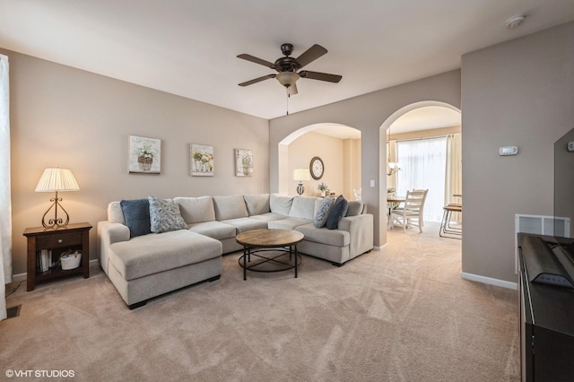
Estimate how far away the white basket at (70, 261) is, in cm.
287.1
